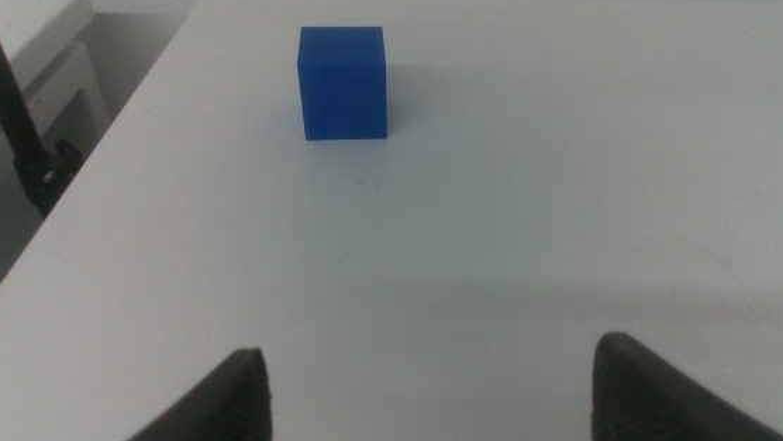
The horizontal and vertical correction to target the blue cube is 4.8 centimeters left and 2.7 centimeters up.
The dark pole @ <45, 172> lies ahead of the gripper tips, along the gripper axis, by 34.3 centimeters.
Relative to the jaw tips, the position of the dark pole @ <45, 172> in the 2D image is higher.
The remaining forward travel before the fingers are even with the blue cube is 28.8 centimeters.
